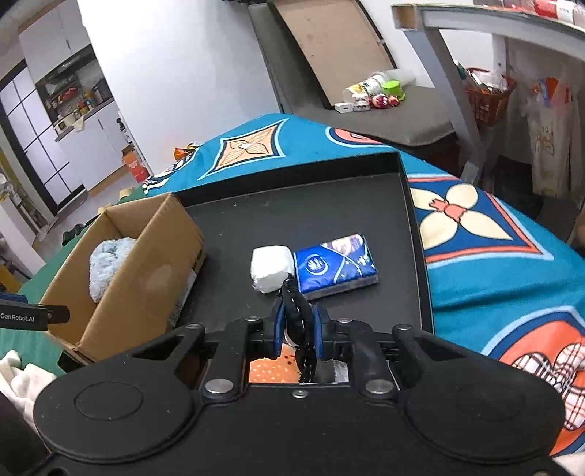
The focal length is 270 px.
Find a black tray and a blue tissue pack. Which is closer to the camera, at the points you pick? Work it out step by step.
Black tray: pixel (300, 212), depth ≈ 34.0 cm
Blue tissue pack: pixel (335, 266), depth ≈ 24.2 cm
Comparison: 24.2 < 34.0
Answer: blue tissue pack
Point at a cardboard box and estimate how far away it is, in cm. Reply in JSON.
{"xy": [146, 271], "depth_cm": 22.5}
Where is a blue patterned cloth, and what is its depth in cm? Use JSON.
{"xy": [486, 234], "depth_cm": 24.0}
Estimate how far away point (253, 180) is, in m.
0.39
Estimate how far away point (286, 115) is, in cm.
62.9
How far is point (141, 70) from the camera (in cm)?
107.5
